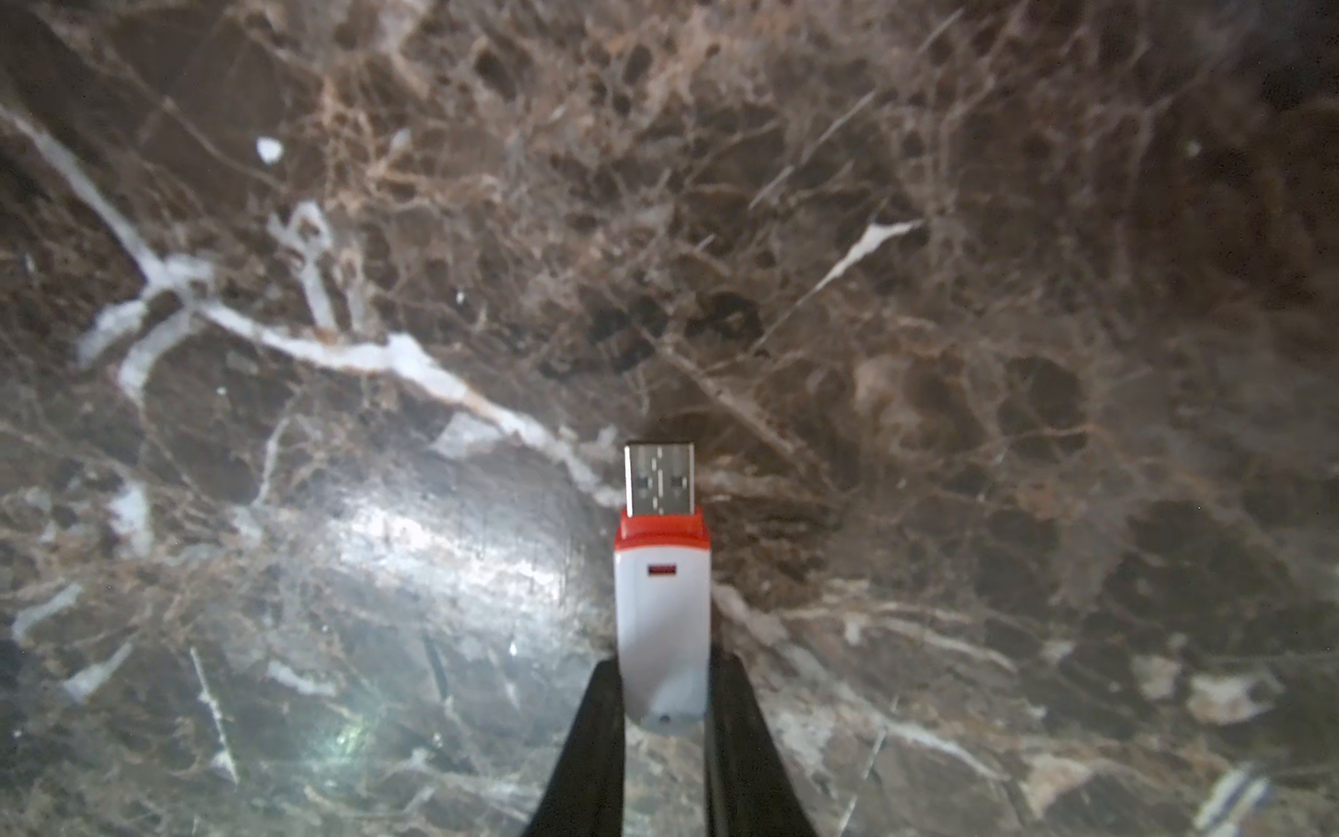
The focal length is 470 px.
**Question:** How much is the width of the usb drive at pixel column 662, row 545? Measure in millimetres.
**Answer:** 17 millimetres

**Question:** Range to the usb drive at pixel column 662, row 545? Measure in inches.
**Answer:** 3.2 inches

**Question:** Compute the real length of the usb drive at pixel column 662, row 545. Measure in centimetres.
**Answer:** 5.3 centimetres

